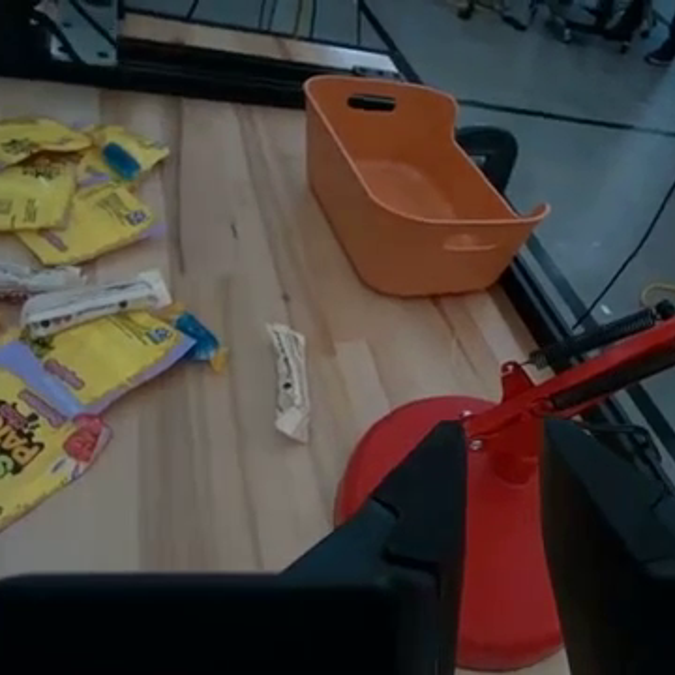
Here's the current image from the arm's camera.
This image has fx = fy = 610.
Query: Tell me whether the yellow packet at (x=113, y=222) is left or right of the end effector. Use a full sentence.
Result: To line up with the yellow packet at (x=113, y=222), the gripper must shift left.
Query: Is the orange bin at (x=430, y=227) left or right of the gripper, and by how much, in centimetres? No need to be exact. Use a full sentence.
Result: Laterally, the orange bin at (x=430, y=227) lies away from the gripper tips by 1 centimetre left.
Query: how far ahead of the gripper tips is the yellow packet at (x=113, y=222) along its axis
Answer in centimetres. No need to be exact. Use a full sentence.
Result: Measured along the approach axis, the fingertips are short of the yellow packet at (x=113, y=222) by 31 centimetres.
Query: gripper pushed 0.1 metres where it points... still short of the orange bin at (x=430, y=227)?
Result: Yes
